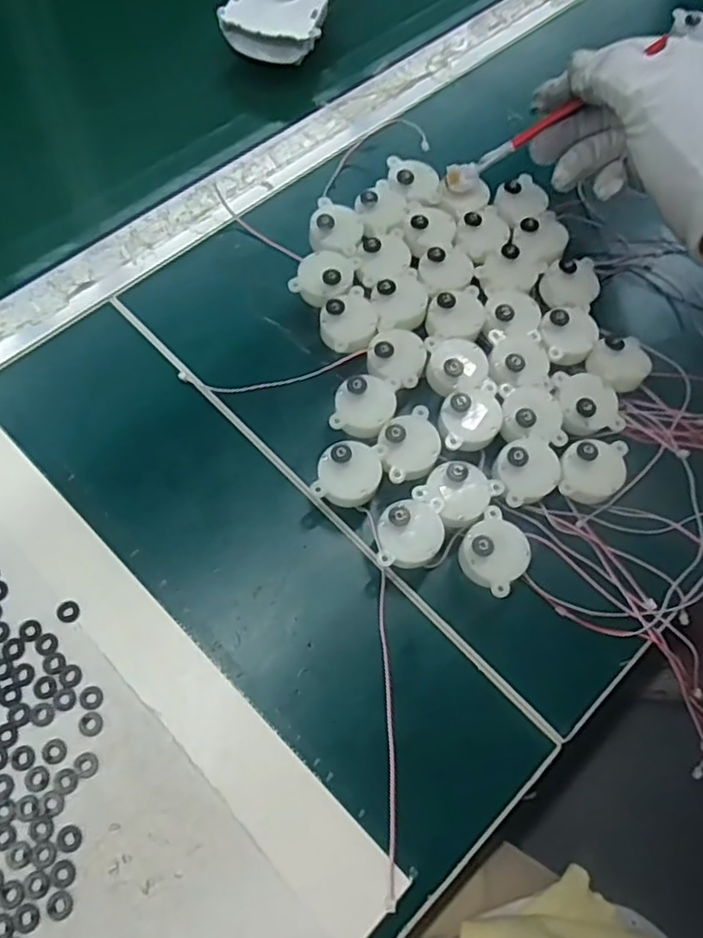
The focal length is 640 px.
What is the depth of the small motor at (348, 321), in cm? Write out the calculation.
Edges: (353, 287), (353, 353)
Physical span ≈ 3.8 cm
Span in pixels = 353 − 287 = 66 px
Distance from the camera = focal length × physical span ÷ span in pixels = 640 × 3.8 ÷ 66 = 36.8 cm
